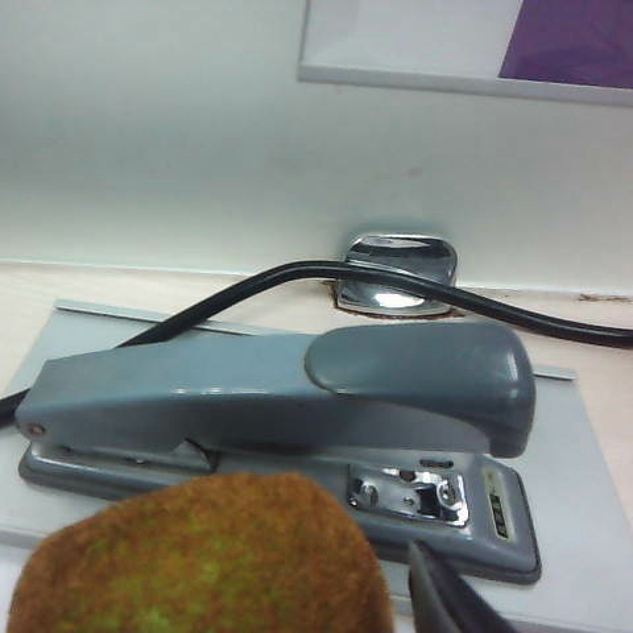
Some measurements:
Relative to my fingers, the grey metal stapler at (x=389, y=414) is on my right.
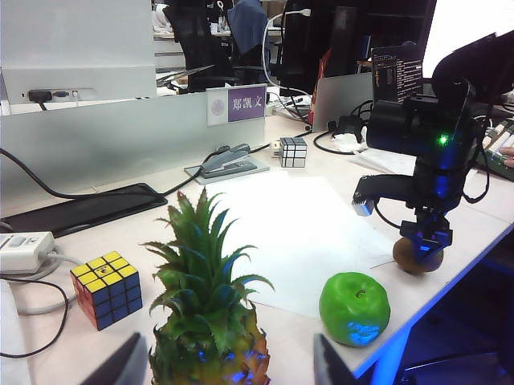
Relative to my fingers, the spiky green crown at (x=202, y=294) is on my left.
